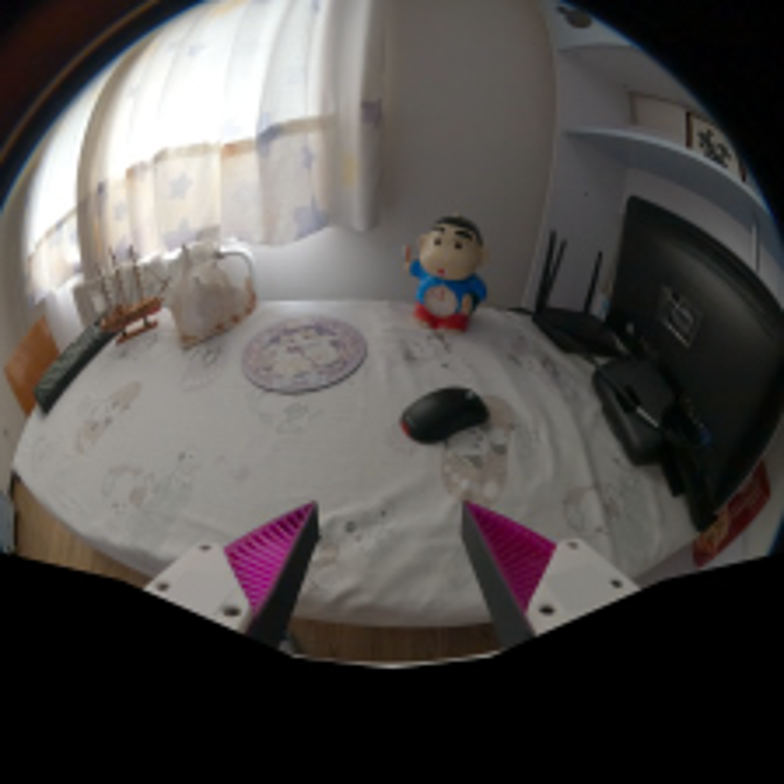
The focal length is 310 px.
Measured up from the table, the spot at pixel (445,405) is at 3 centimetres.
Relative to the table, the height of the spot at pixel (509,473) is 0 centimetres.
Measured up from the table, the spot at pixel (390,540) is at 0 centimetres.
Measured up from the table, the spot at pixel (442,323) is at 2 centimetres.
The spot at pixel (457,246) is 18 centimetres above the table.
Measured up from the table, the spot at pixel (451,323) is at 2 centimetres.
